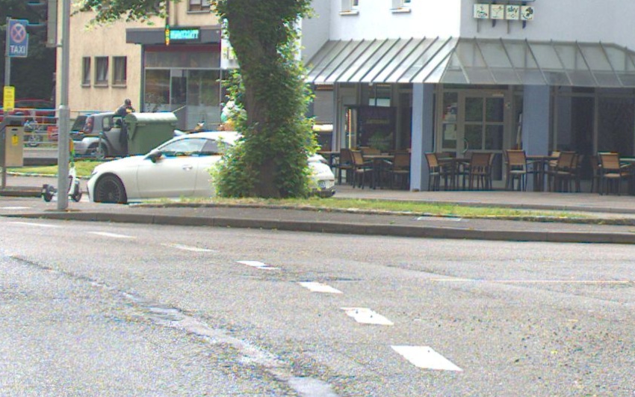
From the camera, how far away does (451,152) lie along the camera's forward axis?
57.4m

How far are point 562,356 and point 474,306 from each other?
3944 millimetres

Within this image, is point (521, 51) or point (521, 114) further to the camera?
point (521, 114)

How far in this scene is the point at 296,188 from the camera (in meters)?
38.2

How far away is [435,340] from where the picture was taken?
16.6 metres

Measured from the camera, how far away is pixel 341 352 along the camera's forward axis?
1571 centimetres

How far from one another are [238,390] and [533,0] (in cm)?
4299

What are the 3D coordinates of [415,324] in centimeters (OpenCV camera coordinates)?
(69, 87, 1789)

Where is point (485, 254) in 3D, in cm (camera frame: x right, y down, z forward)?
(183, 61, 2776)

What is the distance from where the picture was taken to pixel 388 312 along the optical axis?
19.0 m

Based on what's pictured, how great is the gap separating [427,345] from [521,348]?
600 mm

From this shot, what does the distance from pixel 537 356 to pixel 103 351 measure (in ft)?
8.73

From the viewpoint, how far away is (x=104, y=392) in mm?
13383

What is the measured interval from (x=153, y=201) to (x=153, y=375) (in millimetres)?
24066

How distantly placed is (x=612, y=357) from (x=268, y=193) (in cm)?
2226

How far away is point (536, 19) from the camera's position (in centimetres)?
5604

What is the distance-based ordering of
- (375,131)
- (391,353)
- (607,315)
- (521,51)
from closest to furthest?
(391,353), (607,315), (521,51), (375,131)

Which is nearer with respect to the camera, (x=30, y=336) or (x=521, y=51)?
(x=30, y=336)

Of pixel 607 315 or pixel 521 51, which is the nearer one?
pixel 607 315

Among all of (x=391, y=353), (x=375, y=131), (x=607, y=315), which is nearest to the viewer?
(x=391, y=353)

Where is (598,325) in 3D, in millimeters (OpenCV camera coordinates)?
(2013, 905, 18349)

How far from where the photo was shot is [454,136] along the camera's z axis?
5744 cm

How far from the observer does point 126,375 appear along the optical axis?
1425 centimetres
